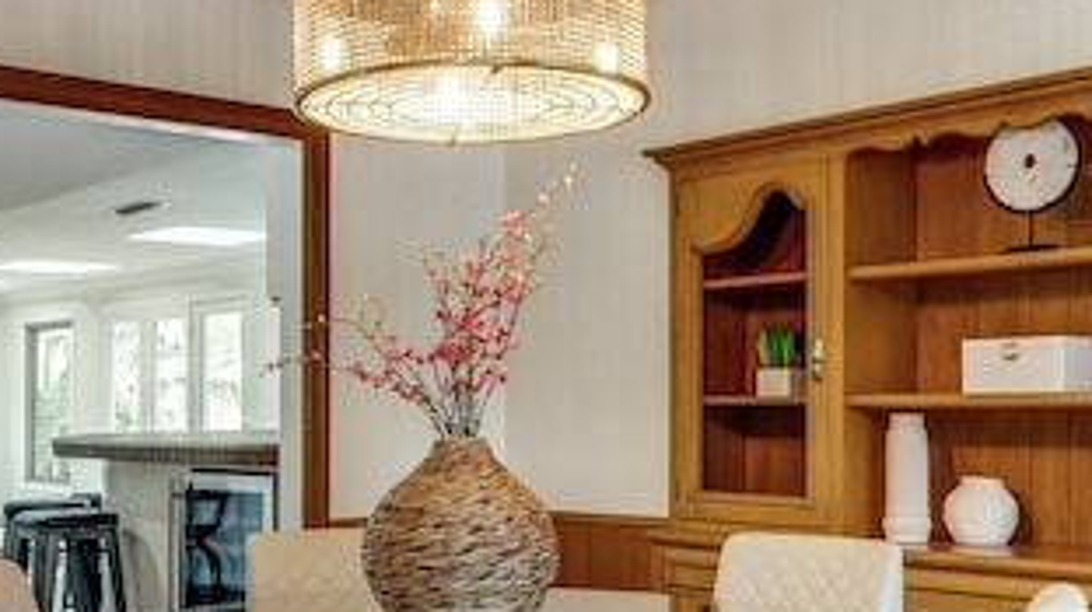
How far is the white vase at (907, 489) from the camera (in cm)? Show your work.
Endpoints: (907, 412), (907, 546)
Real size ≈ 36.6 cm
Size in pixels = 546 - 412 = 134 px
Focal length ≈ 1410 px
Depth = focal length × real size / size in pixels = 1410 × 36.6 / 134 = 385.1 cm
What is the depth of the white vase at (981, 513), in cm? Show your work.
Endpoints: (942, 513), (1020, 513)
Real size ≈ 20.4 cm
Size in pixels = 1020 - 942 = 78 px
Depth = focal length × real size / size in pixels = 1410 × 20.4 / 78 = 368.8 cm
